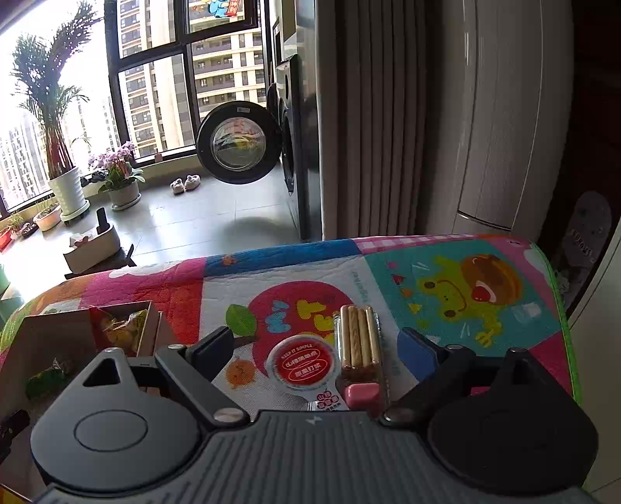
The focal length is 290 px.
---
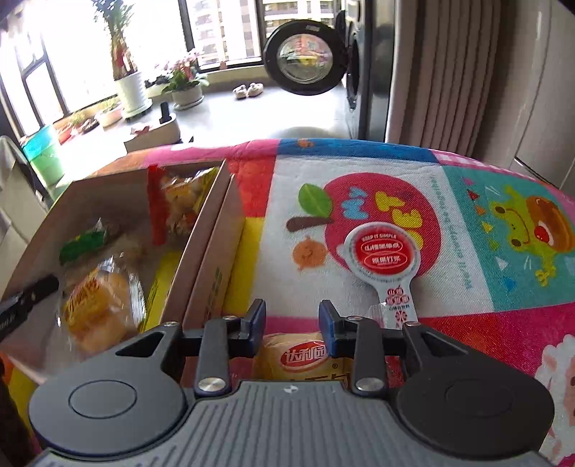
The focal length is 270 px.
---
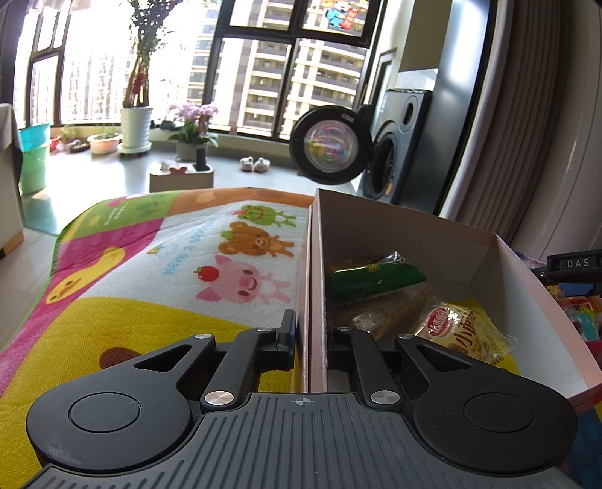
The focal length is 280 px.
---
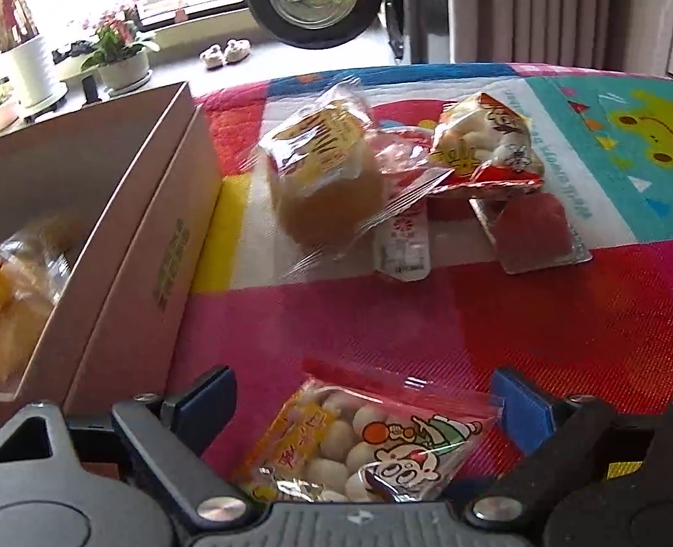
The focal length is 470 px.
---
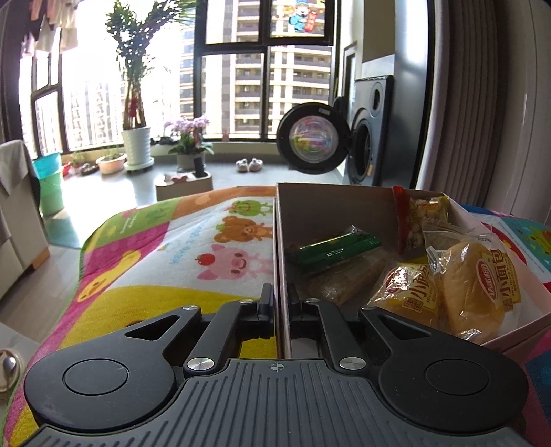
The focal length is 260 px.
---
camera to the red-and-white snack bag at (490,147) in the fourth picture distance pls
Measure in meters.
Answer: 0.197 m
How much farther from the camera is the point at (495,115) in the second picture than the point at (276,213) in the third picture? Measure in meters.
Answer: 0.177 m
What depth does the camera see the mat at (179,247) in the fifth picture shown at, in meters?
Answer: 0.269 m
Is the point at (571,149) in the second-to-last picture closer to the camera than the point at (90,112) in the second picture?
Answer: yes
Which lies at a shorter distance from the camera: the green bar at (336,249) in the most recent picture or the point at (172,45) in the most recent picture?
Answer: the green bar at (336,249) in the most recent picture
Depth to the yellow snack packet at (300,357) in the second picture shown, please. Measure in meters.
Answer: 0.116 m
